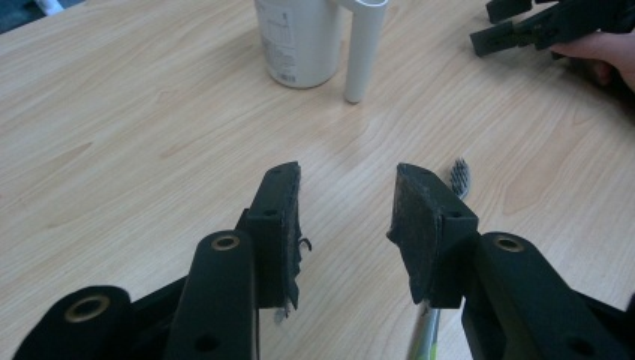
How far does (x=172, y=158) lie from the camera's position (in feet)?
0.865

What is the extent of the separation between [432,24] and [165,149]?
12.11 inches

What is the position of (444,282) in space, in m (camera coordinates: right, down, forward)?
(0.031, 0.025, 0.080)

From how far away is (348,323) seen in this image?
20.5 cm

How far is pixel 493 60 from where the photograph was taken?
1.094 ft

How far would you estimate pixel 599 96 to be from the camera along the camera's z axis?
31.1cm

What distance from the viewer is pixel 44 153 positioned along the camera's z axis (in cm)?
26.3

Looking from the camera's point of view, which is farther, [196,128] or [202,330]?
[196,128]

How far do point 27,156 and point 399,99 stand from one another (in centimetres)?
31.8

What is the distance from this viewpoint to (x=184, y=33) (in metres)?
0.342

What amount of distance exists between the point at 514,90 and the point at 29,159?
0.432 metres

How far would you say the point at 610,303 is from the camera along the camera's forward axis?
21.4 cm

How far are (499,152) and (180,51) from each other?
0.317m

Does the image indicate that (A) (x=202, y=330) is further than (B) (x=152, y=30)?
No

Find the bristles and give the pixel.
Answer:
(459, 179)

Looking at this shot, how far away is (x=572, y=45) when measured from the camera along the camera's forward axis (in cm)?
28.1

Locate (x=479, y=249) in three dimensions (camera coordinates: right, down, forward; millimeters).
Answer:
(36, 15, 71)
